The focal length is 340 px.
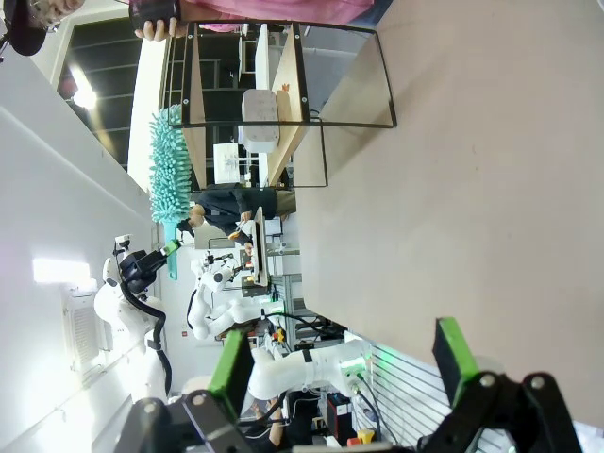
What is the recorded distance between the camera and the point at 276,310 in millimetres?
2412

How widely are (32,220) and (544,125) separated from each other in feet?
9.392

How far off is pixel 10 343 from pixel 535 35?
2672 millimetres

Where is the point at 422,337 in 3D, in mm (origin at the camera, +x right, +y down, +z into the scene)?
(199, 159, 506)

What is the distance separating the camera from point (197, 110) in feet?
1.650

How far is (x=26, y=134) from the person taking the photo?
6.208ft

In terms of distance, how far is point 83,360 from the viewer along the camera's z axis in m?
2.633

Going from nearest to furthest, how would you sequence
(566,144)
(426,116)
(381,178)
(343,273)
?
(566,144)
(426,116)
(381,178)
(343,273)

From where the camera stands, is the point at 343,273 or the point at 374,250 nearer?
the point at 374,250

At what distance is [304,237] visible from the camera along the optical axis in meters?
1.204

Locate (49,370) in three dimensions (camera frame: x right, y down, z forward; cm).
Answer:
(-189.9, 102.7, 201.7)

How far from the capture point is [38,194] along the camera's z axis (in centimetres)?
213.1

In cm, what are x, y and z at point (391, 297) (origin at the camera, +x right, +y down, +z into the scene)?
(17.3, 11.1, 60.4)

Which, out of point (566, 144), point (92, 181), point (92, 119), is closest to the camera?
point (566, 144)

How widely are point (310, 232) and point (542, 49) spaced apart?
3.039 feet

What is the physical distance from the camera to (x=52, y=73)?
14.271 ft

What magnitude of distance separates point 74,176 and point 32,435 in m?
2.300

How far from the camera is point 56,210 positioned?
2436 millimetres

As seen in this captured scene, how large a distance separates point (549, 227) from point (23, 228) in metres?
2.762

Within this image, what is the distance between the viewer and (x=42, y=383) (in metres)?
1.882

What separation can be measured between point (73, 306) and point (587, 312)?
3.344 m

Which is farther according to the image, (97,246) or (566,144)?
(97,246)

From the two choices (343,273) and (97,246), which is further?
(97,246)
